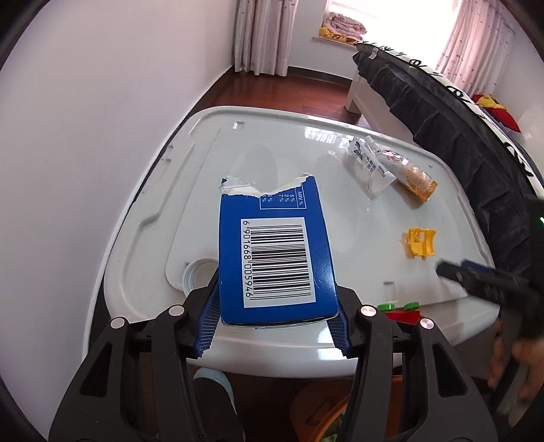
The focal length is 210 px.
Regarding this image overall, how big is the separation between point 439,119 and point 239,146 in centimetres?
59.6

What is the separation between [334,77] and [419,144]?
5.106 feet

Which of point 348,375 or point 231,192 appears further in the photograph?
point 348,375

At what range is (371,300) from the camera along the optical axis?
0.650 ft

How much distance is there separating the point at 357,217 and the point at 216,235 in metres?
0.18

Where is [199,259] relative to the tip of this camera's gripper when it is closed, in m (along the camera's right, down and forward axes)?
(-0.069, 0.001, 0.056)

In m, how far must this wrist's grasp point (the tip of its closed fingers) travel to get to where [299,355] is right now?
0.09

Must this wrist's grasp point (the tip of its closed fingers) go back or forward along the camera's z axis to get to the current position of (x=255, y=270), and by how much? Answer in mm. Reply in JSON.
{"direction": "back", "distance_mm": 47}

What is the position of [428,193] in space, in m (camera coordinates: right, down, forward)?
(0.256, -0.047, 0.274)

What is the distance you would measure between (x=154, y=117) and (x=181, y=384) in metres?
0.80

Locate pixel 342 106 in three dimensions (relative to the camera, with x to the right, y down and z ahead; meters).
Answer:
(0.508, -0.844, 1.315)

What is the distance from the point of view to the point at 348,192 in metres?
0.29

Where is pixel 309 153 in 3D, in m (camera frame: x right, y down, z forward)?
(0.059, -0.112, 0.330)

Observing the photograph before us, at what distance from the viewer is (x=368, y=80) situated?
2.751 feet

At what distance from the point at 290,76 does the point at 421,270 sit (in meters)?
1.98

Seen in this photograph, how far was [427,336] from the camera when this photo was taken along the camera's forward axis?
0.05m

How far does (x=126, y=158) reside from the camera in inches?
19.47

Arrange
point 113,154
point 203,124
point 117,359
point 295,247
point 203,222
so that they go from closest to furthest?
1. point 117,359
2. point 295,247
3. point 203,222
4. point 203,124
5. point 113,154

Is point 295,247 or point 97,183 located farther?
point 97,183

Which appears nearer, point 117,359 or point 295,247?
point 117,359

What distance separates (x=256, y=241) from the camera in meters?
0.09

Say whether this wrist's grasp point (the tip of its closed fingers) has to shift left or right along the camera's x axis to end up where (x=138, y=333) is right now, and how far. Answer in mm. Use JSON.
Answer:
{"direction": "left", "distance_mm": 52}

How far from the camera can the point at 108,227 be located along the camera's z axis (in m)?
0.45

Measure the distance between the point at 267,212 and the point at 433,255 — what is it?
282mm

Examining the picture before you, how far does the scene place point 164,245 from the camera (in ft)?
0.66

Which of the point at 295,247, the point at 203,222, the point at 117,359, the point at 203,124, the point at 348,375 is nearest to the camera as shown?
the point at 117,359

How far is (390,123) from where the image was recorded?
77.4cm
